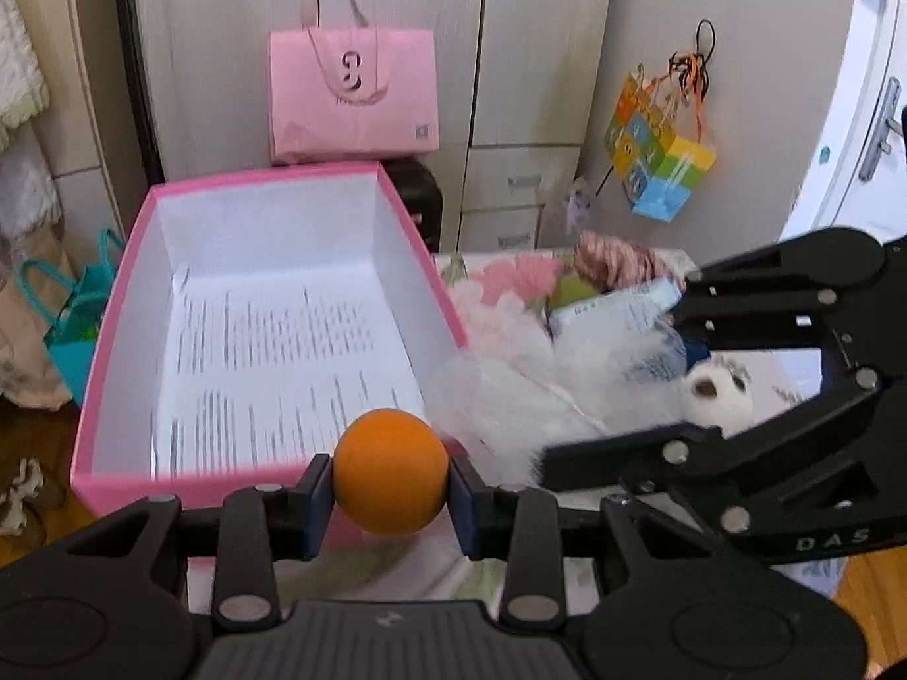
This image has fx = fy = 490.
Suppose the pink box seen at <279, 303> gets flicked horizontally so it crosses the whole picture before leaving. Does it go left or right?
right
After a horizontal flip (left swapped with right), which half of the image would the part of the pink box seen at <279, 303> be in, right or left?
right
